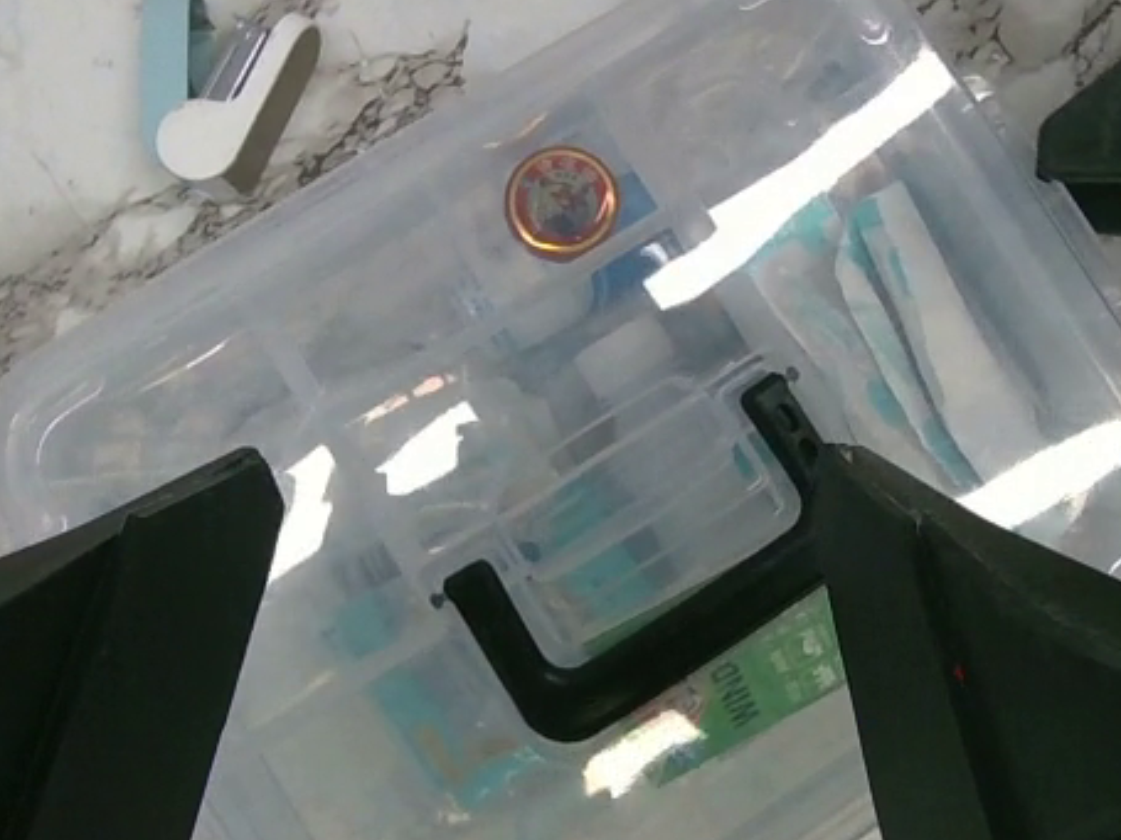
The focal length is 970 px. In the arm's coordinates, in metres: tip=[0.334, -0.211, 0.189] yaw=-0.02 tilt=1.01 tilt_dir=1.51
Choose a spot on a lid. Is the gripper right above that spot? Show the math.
Lid: at (486, 346)
Where the gripper would land: (540, 470)
Offset right in the picture ≈ -0.010 m
Offset up in the picture ≈ 0.025 m
Picture right, in the arm's axes = (cos(yaw), sin(yaw)) = (cos(-0.02), sin(-0.02)) = (1.000, -0.020)
Picture up, in the arm's axes = (-sin(yaw), cos(yaw)) = (0.020, 1.000)
Move = offset right · picture right + offset up · picture up = -0.010 · (1.000, -0.020) + 0.025 · (0.020, 1.000) = (-0.009, 0.025) m
Target = tip + move = (0.334, -0.211) + (-0.009, 0.025) = (0.325, -0.186) m
Length of the move = √((-0.009)² + 0.025²) = 0.027 m
Lined up (within 0.02 m)? 0.027 ≥ 0.02, so no
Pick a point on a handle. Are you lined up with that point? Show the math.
Handle: at (567, 703)
Where the gripper would land: (540, 470)
Offset right in the picture ≈ 0.005 m
Offset up in the picture ≈ -0.045 m
Picture right, in the arm's axes = (cos(yaw), sin(yaw)) = (cos(-0.02), sin(-0.02)) = (1.000, -0.020)
Picture up, in the arm's axes = (-sin(yaw), cos(yaw)) = (0.020, 1.000)
Move = offset right · picture right + offset up · picture up = 0.005 · (1.000, -0.020) + (-0.045) · (0.020, 1.000) = (0.004, -0.045) m
Target = tip + move = (0.334, -0.211) + (0.004, -0.045) = (0.338, -0.256) m
Length of the move = √(0.004² + (-0.045)²) = 0.045 m
Lined up (within 0.02 m)? 0.045 ≥ 0.02, so no
